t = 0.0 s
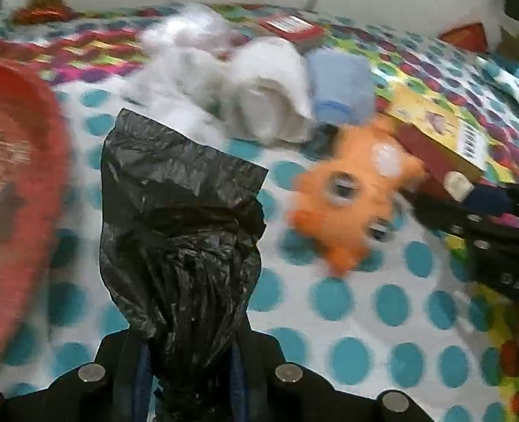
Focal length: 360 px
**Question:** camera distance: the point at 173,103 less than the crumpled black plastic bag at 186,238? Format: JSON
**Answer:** {"result": false}

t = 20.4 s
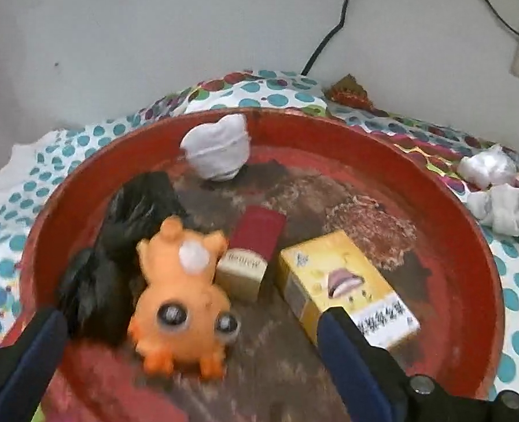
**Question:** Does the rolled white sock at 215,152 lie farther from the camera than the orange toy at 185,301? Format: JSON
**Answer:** {"result": true}

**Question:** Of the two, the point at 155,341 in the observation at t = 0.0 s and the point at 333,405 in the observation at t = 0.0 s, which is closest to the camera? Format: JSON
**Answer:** {"result": "point at 333,405 in the observation at t = 0.0 s"}

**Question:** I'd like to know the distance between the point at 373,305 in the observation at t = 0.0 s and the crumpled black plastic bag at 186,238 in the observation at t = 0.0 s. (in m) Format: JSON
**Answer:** {"result_m": 0.125}

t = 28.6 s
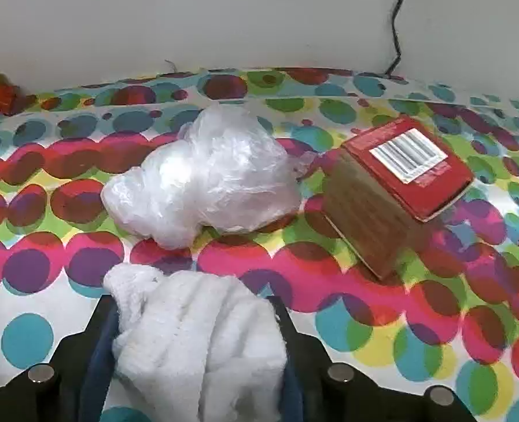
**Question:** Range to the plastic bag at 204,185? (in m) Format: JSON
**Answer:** {"result_m": 0.127}

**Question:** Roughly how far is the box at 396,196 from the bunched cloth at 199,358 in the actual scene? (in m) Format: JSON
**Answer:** {"result_m": 0.082}

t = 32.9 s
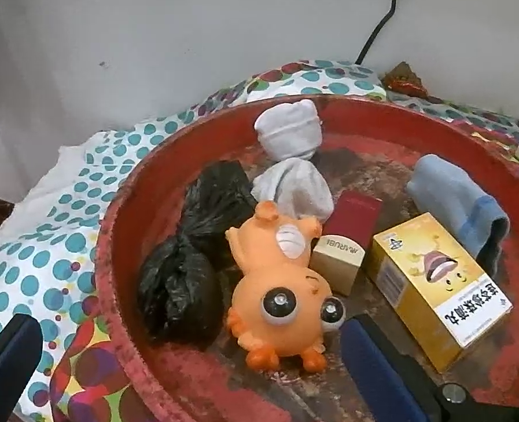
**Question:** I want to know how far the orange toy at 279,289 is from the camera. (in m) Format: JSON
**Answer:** {"result_m": 0.153}

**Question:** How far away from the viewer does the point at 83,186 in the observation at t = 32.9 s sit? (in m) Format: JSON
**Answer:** {"result_m": 0.527}

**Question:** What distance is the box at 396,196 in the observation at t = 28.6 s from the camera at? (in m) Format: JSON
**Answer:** {"result_m": 0.117}

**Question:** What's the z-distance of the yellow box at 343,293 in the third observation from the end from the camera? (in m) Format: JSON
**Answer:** {"result_m": 0.200}

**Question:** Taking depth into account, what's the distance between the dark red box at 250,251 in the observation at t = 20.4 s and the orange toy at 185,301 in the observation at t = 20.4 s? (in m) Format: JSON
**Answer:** {"result_m": 0.061}

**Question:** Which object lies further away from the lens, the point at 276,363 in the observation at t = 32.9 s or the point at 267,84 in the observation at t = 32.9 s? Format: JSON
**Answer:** {"result": "point at 267,84 in the observation at t = 32.9 s"}

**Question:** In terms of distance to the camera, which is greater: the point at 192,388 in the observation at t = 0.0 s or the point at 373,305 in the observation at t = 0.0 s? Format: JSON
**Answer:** {"result": "point at 373,305 in the observation at t = 0.0 s"}

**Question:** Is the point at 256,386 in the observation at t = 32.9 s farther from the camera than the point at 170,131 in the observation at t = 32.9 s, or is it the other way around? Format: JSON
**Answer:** {"result": "point at 170,131 in the observation at t = 32.9 s"}

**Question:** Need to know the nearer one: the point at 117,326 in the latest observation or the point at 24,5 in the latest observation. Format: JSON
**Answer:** {"result": "point at 117,326 in the latest observation"}

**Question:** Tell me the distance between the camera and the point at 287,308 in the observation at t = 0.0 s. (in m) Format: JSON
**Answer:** {"result_m": 0.175}

